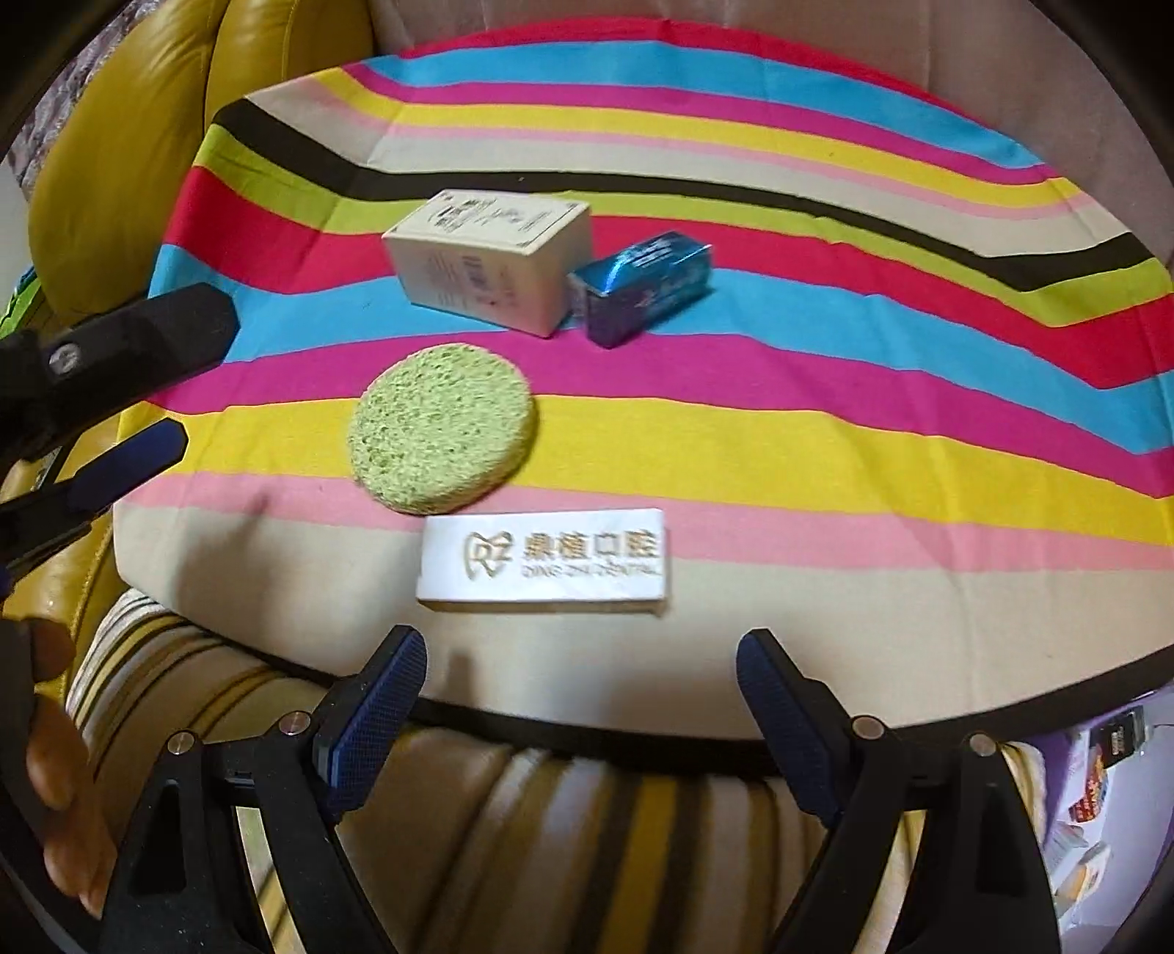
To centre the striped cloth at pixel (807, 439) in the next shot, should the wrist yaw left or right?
Right.
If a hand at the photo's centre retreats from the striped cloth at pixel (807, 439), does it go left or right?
Left.
